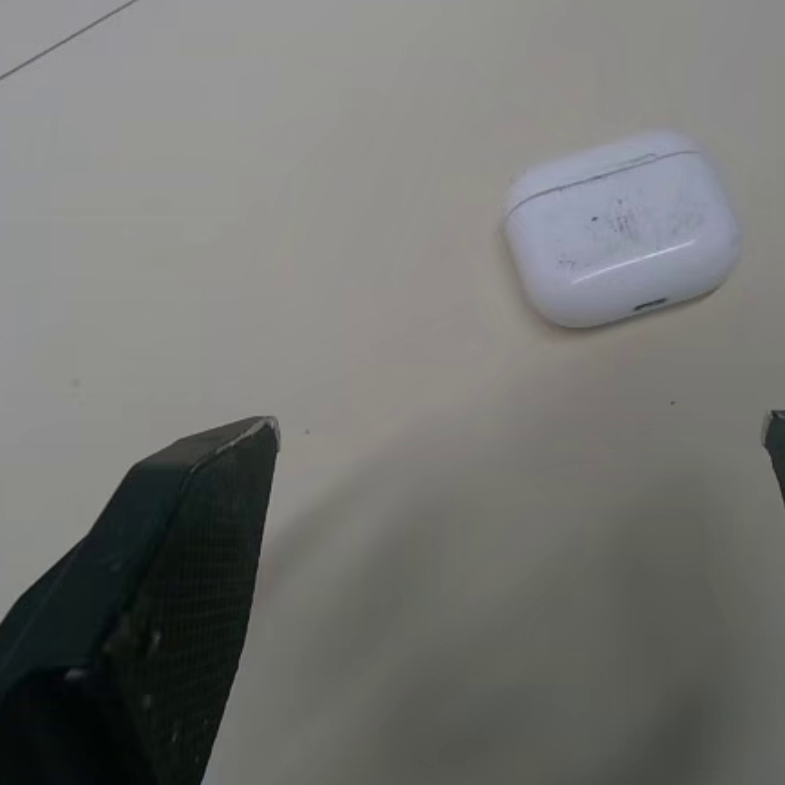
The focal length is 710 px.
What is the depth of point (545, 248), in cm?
15.1
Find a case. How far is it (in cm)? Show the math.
Location: (623, 232)
Endpoints: (514, 264), (728, 198)
Size in the image = sqrt((728 - 514)^2 + (264 - 198)^2) = 224 px
Physical size ≈ 4.8 cm
Distance from the camera = focal length * physical size / size in the image = 710 * 4.8 / 224 = 15.2 cm
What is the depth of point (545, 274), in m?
0.150
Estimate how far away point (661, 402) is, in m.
0.154
